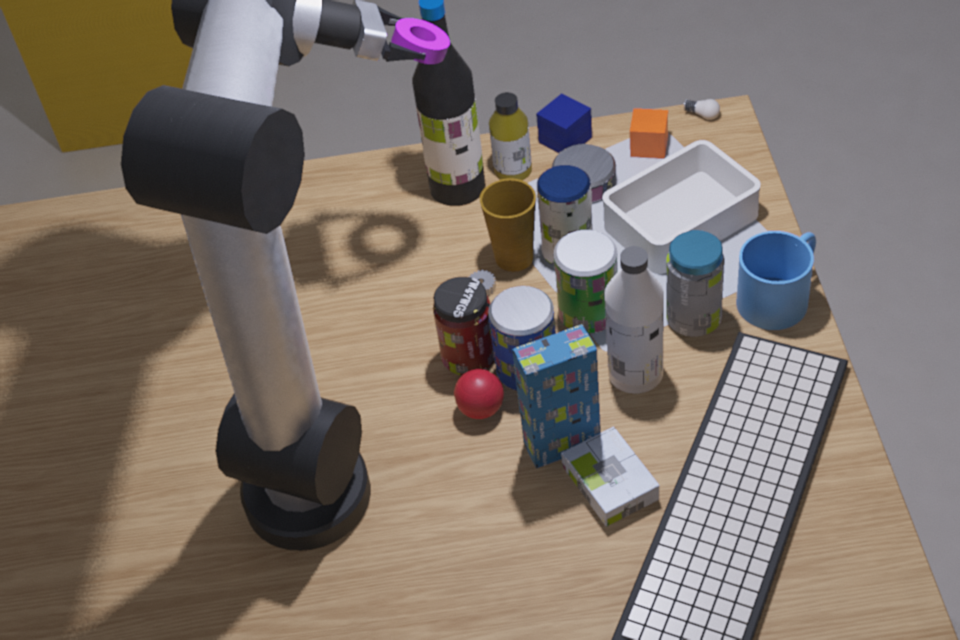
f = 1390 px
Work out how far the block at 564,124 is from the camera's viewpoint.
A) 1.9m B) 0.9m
A

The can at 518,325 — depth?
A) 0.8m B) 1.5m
B

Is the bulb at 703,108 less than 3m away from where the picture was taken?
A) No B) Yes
B

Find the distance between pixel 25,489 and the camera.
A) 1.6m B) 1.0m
A

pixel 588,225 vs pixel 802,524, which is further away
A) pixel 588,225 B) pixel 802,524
A

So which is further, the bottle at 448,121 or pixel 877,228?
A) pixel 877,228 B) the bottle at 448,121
A

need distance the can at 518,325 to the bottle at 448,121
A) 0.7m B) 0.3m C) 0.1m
B

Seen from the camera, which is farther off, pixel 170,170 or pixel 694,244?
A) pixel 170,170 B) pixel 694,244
B

